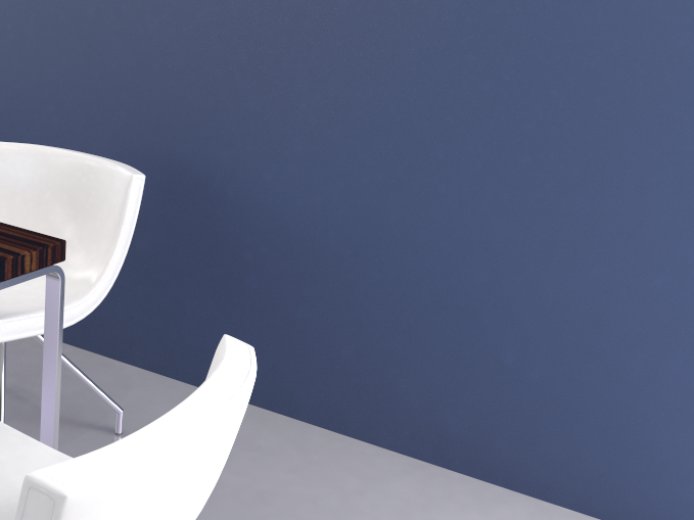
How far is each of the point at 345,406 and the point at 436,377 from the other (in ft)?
1.08

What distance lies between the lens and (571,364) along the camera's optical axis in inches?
99.3

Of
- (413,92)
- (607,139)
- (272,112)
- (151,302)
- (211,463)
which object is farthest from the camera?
(151,302)

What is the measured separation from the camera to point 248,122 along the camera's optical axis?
2766 millimetres

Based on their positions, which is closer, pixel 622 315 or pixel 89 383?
pixel 622 315

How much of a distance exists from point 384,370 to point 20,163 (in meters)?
1.24

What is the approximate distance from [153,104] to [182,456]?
6.36 ft

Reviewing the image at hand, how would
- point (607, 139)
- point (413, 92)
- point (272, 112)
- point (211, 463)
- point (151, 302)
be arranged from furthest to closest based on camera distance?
point (151, 302), point (272, 112), point (413, 92), point (607, 139), point (211, 463)

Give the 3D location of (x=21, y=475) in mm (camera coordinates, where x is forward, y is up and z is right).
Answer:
(1607, -376, -568)

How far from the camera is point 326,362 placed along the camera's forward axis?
285 cm

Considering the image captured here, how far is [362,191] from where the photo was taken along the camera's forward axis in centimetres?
266

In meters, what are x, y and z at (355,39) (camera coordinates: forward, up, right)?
(2.56, 0.63, 0.02)

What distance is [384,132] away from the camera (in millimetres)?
2591

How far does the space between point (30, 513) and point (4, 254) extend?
0.84 m

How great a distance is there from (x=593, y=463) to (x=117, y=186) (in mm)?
1536

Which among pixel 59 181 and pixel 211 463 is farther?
pixel 59 181

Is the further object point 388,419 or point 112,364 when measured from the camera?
point 112,364

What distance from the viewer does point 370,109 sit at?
2594mm

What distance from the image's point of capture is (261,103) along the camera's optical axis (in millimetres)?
2734

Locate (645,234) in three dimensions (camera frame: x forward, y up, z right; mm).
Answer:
(2358, 67, 779)

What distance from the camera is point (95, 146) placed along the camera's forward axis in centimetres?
303

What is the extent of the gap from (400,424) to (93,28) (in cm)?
160

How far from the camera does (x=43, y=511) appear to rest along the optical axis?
1.04 meters
